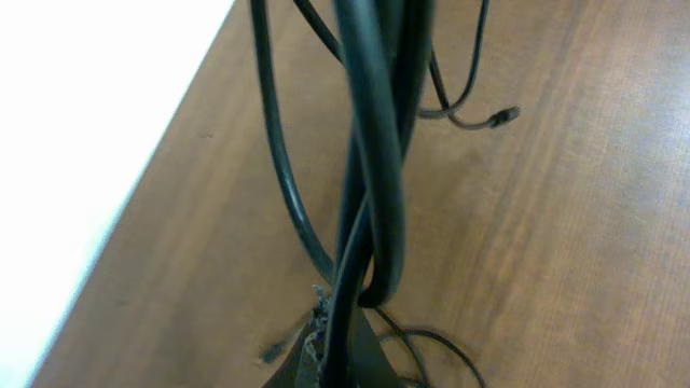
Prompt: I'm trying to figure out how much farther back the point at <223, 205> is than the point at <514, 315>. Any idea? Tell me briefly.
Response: Just about 13.1 centimetres.

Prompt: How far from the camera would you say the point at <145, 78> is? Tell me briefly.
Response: 40.2 centimetres, roughly.

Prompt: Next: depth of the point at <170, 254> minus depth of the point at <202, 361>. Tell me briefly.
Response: About 5.6 centimetres further away.

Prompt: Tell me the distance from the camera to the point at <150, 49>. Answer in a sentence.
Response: The point at <150, 49> sits about 39.9 centimetres away.

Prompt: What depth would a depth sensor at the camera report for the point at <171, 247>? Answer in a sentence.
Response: It's 36.4 centimetres away.

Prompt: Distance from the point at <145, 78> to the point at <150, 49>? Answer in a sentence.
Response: It comes to 3.4 centimetres.

